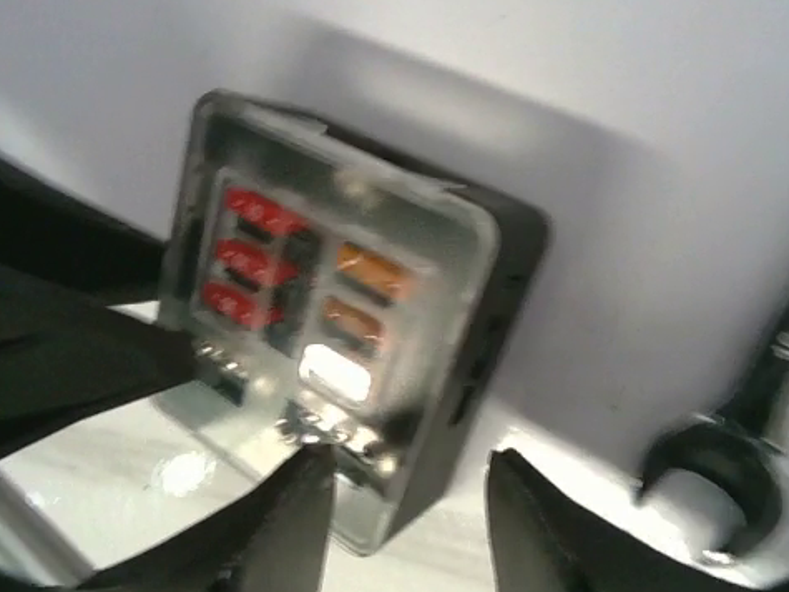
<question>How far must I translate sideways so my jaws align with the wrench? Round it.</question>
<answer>right: 7cm</answer>
